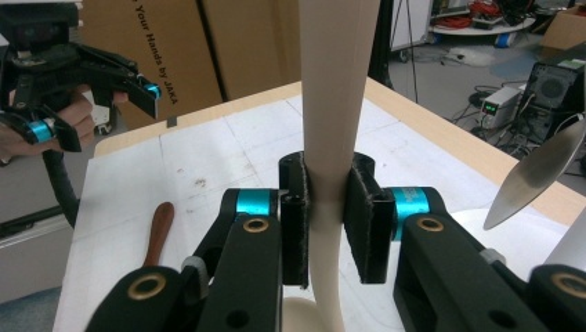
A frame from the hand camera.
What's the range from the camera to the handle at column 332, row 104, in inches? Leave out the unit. 2.9
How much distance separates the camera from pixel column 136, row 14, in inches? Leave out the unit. 61.4
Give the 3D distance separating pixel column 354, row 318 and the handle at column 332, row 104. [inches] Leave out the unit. 9.7
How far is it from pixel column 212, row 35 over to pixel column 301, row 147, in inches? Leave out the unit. 61.0
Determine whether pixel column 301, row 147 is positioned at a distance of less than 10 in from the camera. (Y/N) N.
